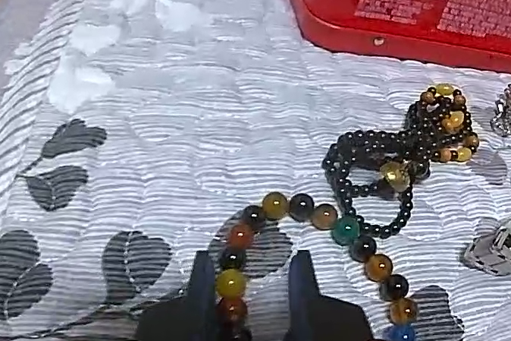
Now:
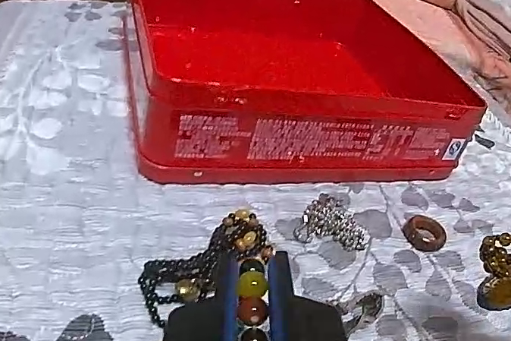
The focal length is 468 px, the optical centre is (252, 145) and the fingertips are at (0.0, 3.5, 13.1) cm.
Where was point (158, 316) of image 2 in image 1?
[355, 213]
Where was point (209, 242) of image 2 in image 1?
[406, 121]
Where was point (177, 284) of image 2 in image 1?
[380, 169]
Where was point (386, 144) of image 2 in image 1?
out of view
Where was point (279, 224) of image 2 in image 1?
[474, 111]
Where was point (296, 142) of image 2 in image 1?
[491, 16]
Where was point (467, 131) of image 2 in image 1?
out of view
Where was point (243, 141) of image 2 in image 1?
[437, 5]
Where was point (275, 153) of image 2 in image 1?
[468, 26]
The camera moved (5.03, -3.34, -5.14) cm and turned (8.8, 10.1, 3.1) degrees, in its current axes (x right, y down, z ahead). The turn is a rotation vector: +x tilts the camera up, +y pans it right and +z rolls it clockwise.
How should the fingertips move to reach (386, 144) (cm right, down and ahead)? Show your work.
Same point in image 1: out of view, so can't triangulate
Depth ≈ 30.0 cm
Right of the camera ≈ 8.9 cm
Down from the camera ≈ -0.1 cm
From the fingertips = (right, down, depth) - fingertips = (8.9, -0.1, 30.0) - (0.0, 3.5, 13.1) = (8.9, -3.6, 16.9) cm
Would closing now pinch that exact spot? no
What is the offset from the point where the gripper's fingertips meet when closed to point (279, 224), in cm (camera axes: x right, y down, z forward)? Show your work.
Same point in image 1: (474, 111)
Lens distortion: too large to triangulate
Depth ≈ 26.5 cm
Right of the camera = (x - centre x) * depth / focal length = (279 - 252) * 26.5 / 468 = 1.5 cm
Down from the camera = (y - centre y) * depth / focal length = (224 - 145) * 26.5 / 468 = 4.5 cm
From the fingertips = (right, down, depth) - fingertips = (1.5, 4.5, 26.5) - (0.0, 3.5, 13.1) = (1.5, 1.0, 13.4) cm
Would closing now pinch that exact spot? no
